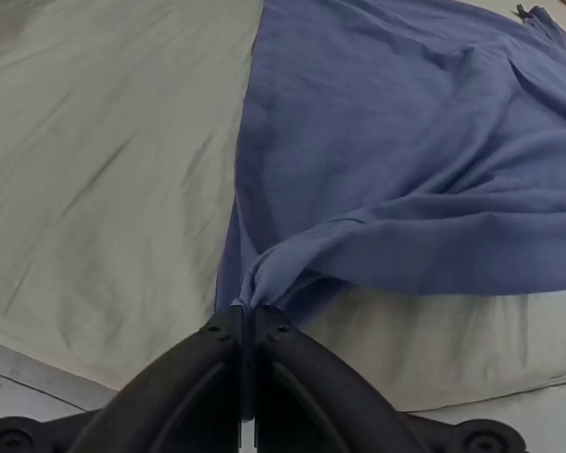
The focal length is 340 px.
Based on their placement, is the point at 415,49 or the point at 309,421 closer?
the point at 309,421

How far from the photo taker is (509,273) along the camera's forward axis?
16.0 cm

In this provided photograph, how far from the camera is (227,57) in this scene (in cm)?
25.8

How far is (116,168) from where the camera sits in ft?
0.613

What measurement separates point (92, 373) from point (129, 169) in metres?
0.119

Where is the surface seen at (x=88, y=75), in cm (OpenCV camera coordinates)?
(-16.6, -12.4, 23.3)

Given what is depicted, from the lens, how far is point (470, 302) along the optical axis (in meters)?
0.175

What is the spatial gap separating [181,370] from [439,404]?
0.449 ft

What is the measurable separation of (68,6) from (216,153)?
34.9 centimetres

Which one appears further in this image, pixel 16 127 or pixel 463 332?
pixel 16 127

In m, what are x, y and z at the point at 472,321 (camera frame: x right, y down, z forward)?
(0.106, 0.057, 0.170)

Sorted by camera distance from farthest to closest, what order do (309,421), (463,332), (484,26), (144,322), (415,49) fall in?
(484,26), (415,49), (463,332), (144,322), (309,421)

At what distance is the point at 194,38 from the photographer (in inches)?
10.69

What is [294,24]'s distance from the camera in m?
0.284

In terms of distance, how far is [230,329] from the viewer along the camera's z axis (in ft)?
0.313

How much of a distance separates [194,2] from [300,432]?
1.327ft

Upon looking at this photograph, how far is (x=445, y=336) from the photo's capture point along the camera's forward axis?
164 millimetres

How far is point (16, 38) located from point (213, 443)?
441mm

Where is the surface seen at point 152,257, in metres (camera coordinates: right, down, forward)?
(-0.065, 0.017, 0.162)

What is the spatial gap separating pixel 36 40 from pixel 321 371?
41.0cm

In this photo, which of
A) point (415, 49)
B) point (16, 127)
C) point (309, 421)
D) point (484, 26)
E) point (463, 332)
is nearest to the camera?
point (309, 421)

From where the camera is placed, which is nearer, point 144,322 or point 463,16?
point 144,322

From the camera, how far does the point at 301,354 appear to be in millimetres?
83
